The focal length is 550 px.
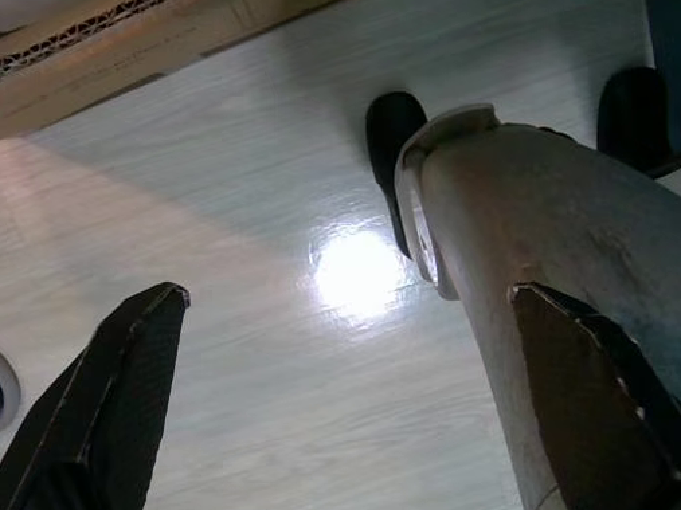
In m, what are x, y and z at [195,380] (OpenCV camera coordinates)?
(-0.181, 0.157, 0.677)

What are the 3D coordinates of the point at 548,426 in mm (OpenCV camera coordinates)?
(36, 30, 96)

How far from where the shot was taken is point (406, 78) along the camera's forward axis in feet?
1.908

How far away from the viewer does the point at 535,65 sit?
1.913 ft

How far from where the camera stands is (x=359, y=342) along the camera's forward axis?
669 mm

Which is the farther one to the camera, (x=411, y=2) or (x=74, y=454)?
(x=411, y=2)

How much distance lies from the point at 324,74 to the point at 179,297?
513 mm

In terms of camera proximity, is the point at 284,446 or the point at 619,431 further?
the point at 284,446

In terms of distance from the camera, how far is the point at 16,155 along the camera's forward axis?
1.945ft

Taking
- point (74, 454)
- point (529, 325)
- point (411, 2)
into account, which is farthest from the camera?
point (411, 2)

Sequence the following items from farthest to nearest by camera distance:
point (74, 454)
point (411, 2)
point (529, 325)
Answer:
point (411, 2) > point (529, 325) > point (74, 454)

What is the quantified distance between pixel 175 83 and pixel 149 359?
1.805 ft

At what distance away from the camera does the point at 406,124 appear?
22.56 inches

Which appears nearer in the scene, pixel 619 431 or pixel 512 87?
pixel 619 431

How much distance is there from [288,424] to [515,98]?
473 mm

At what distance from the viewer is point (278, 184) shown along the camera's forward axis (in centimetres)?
61.0

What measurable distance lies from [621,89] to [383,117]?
0.837 ft

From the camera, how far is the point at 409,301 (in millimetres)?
657

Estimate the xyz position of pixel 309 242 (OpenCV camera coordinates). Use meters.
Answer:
(-0.036, -0.015, 0.631)

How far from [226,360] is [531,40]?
50.0 centimetres

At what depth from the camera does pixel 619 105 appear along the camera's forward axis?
0.591 m

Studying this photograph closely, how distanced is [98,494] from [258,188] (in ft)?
1.820

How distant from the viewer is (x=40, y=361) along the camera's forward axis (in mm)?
662
